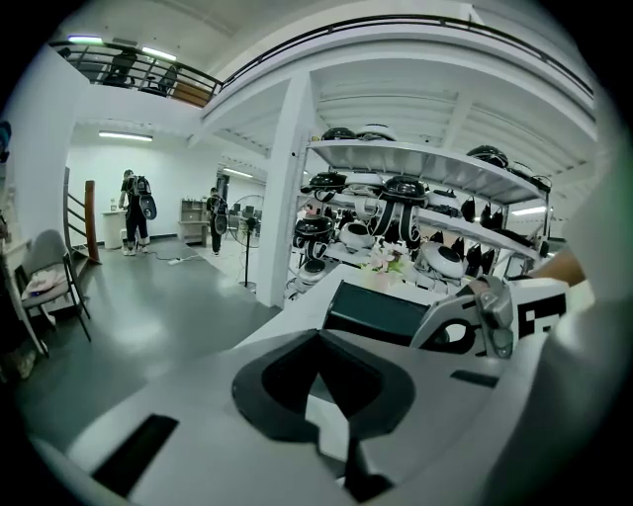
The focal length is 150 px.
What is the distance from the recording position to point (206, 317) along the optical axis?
111.6 centimetres

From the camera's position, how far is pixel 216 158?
138.94 inches

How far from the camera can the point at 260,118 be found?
201.2cm

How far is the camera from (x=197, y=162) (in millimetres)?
3098

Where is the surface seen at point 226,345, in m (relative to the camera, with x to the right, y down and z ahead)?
(-0.667, 0.690, 0.909)

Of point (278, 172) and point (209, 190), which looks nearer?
point (278, 172)

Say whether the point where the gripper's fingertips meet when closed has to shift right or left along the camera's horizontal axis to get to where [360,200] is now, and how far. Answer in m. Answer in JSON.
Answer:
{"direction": "right", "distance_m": 0.287}

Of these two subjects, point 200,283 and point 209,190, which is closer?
point 200,283

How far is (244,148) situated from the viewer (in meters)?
3.04

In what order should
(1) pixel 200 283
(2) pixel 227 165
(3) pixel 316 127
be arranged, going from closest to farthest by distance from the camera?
1. (1) pixel 200 283
2. (3) pixel 316 127
3. (2) pixel 227 165

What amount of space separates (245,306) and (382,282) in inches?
54.93

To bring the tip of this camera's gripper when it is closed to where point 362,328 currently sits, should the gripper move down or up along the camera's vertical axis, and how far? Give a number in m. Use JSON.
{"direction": "down", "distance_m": 0.080}

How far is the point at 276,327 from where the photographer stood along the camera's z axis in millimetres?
300

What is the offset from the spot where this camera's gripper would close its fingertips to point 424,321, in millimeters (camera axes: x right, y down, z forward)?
(136, 38, 52)

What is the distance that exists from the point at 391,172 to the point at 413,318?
1.54 metres

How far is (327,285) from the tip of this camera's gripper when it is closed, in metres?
0.44

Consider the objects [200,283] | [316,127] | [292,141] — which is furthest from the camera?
[316,127]

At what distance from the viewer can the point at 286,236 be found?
52.34 inches

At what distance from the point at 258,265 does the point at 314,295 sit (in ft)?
3.64

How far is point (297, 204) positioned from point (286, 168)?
1.017 ft

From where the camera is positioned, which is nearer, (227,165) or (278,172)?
(278,172)

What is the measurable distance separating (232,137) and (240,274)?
3030mm

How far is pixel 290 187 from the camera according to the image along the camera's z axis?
119.2 centimetres

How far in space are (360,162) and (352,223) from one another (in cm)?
62.8

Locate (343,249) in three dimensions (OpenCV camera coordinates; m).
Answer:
(0.219, -0.026, 1.160)

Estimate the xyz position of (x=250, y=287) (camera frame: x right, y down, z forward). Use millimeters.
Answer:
(-959, 507, 2075)

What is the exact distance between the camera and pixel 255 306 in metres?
1.43
